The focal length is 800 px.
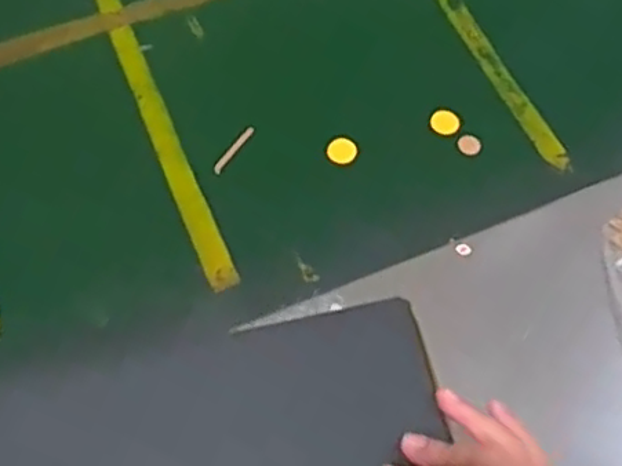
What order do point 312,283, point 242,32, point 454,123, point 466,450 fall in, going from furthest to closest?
point 242,32
point 454,123
point 312,283
point 466,450

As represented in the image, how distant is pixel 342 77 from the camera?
898mm

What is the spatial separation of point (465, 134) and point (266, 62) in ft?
0.785

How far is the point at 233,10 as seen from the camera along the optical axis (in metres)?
0.905

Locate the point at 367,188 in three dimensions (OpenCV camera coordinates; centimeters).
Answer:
(6.2, -4.9, 88.2)

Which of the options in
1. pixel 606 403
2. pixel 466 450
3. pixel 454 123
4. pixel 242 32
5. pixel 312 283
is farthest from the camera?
pixel 242 32

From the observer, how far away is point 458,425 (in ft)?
1.372

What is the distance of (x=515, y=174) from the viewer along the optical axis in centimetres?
82.1

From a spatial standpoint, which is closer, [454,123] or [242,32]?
[454,123]

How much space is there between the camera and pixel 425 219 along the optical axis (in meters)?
0.852

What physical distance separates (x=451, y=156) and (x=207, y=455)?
18.04 inches

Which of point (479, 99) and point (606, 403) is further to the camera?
point (479, 99)

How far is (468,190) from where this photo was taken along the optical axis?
839mm

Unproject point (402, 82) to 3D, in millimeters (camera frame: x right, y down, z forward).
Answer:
(100, -166, 881)

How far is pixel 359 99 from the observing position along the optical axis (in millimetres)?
892

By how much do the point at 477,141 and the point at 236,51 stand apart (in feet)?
0.947

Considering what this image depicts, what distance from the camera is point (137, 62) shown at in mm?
864

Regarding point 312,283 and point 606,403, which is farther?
point 312,283

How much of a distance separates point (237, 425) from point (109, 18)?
0.556 meters

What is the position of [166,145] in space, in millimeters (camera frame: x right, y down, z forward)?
(-148, -89, 819)

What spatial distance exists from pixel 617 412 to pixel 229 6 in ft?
1.924

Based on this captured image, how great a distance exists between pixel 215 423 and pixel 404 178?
42.5 centimetres

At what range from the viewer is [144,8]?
90.2 centimetres
